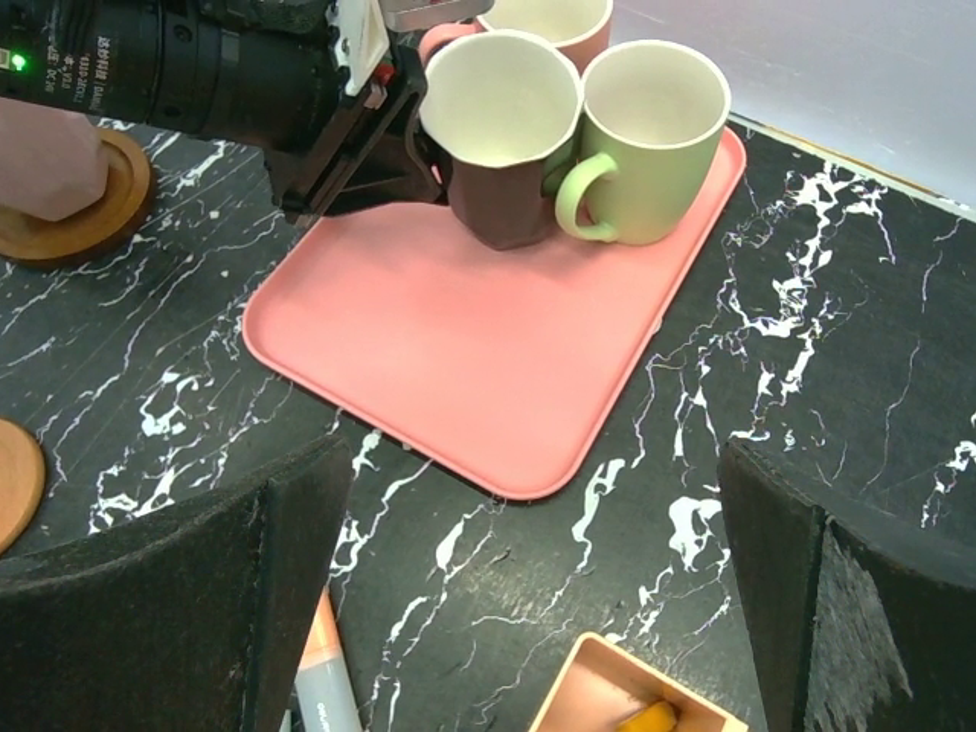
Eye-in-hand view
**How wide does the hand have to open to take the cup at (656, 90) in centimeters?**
7.5

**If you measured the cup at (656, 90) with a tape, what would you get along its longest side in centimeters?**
11.6

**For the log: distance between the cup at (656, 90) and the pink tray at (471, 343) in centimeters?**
18.5

